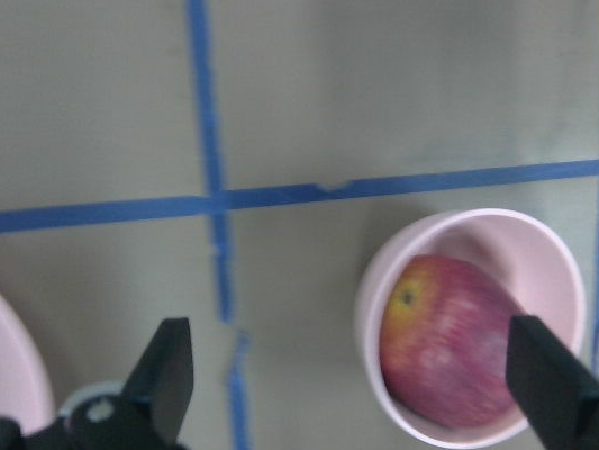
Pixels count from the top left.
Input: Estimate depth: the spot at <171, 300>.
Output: 0.266m
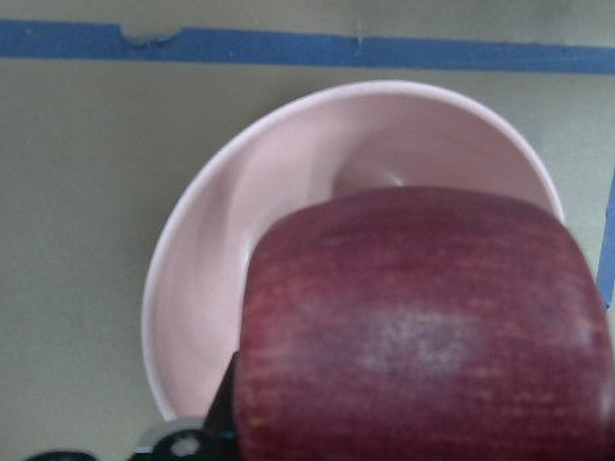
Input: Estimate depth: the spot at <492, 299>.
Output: 0.107m
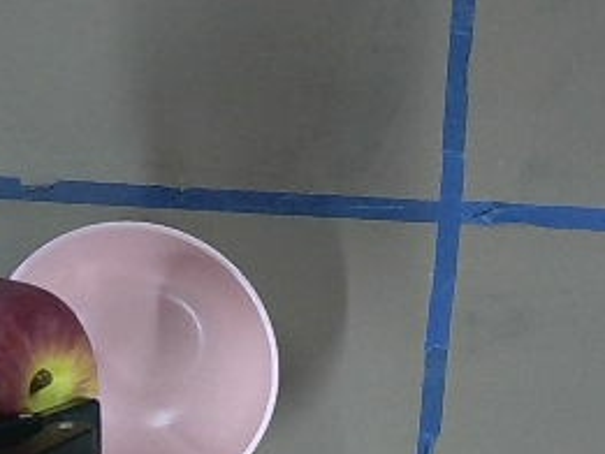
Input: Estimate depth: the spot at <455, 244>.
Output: 0.480m
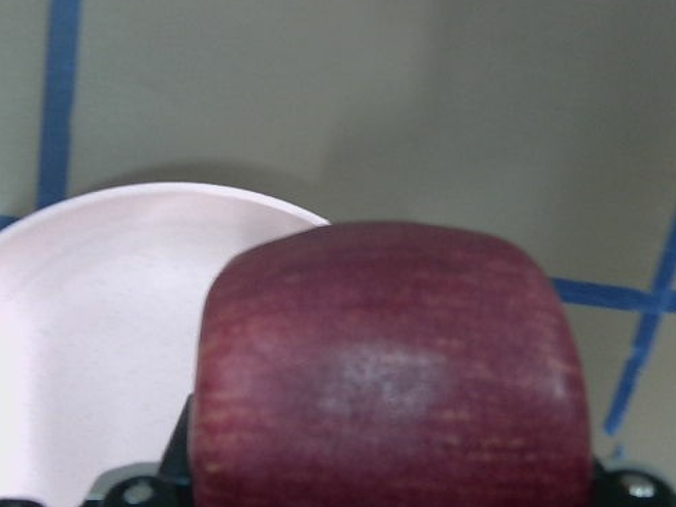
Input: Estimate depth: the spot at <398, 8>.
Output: 0.226m
